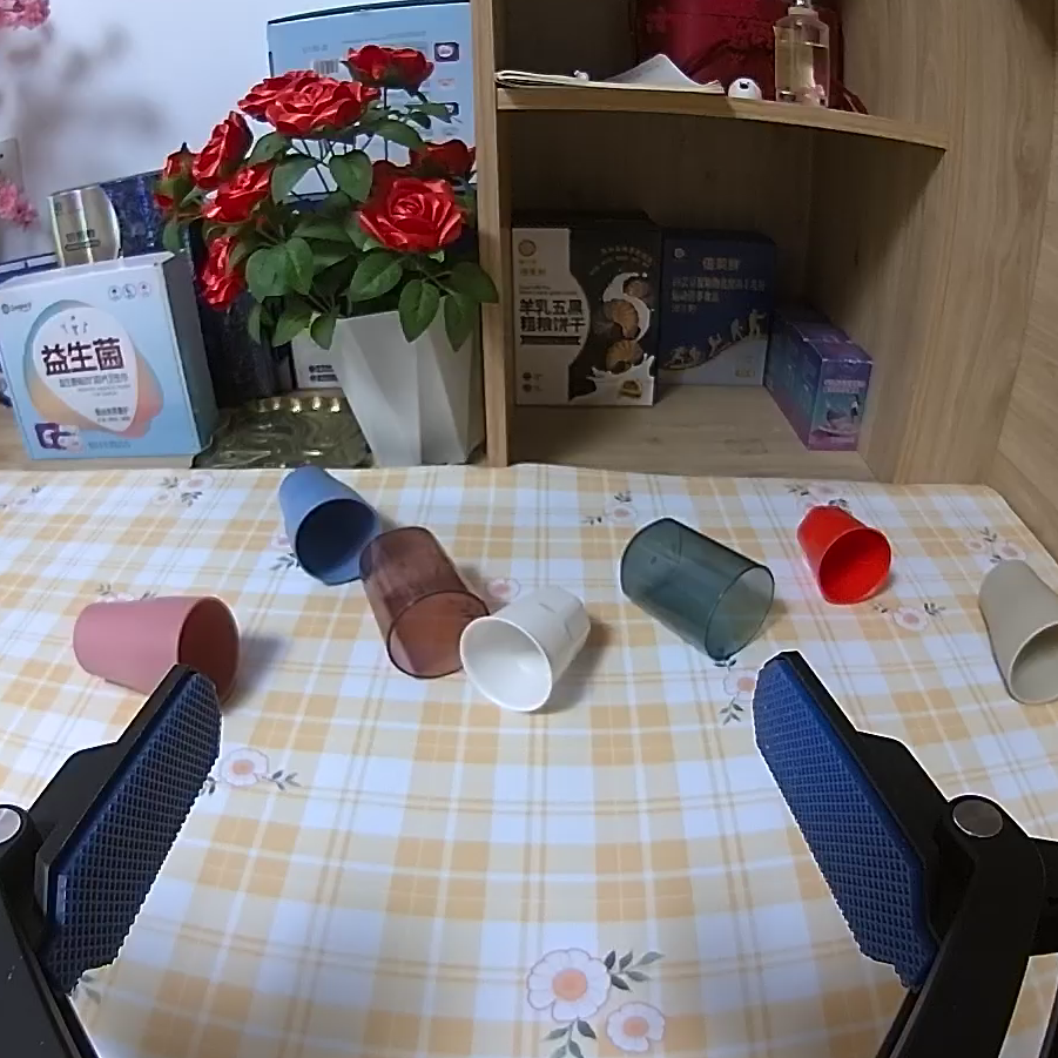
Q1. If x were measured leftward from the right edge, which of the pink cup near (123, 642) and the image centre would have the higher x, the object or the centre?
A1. The object

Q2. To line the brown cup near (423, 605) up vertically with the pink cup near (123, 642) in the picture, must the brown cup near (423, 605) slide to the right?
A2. No

